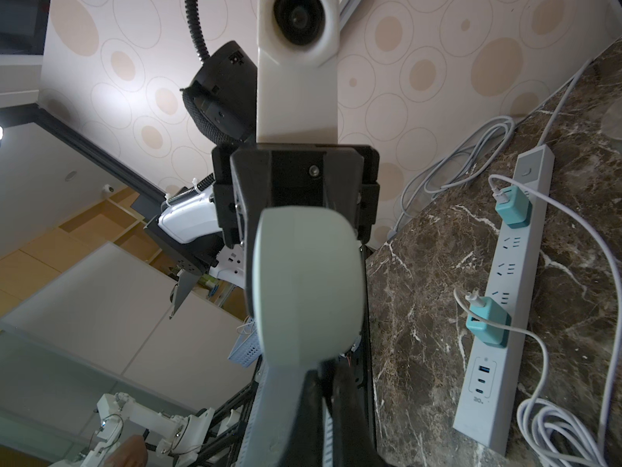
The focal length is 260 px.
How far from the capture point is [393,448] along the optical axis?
375mm

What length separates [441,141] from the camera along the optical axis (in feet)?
2.100

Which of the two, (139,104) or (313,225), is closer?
(313,225)

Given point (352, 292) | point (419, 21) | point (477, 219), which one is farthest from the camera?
point (419, 21)

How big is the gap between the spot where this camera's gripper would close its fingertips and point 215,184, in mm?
121

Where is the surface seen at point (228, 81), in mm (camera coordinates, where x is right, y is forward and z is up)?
(-63, 206, 109)

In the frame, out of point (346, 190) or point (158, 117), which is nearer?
point (346, 190)

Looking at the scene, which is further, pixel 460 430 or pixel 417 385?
pixel 417 385

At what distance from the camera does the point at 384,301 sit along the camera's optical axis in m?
0.581

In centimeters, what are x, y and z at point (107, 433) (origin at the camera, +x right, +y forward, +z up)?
(-68.7, 93.6, -63.1)

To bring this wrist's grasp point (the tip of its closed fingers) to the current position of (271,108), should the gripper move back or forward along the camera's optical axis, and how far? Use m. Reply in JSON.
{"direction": "forward", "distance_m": 0.047}

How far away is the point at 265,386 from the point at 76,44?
96.9 cm

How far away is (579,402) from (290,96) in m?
0.367

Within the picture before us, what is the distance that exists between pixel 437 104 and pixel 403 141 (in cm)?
10.6

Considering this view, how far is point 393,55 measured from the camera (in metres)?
0.566

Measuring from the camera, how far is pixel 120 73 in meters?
0.665

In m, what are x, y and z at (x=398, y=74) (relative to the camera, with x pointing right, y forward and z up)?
(0.202, 0.583, 0.338)

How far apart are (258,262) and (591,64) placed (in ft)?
2.406

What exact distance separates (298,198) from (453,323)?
372 millimetres

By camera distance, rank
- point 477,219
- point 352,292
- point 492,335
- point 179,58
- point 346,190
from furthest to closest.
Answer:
1. point 179,58
2. point 477,219
3. point 492,335
4. point 346,190
5. point 352,292

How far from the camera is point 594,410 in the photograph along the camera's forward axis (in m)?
0.228

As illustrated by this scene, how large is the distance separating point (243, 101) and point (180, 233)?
26.3 centimetres

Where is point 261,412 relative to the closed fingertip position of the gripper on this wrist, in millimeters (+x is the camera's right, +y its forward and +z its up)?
(-146, 666, -428)

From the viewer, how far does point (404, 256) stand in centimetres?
61.2

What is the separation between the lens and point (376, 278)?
0.662 m

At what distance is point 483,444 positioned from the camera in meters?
0.262

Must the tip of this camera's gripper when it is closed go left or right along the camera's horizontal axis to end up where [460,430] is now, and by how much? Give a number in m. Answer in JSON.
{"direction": "right", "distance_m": 0.163}
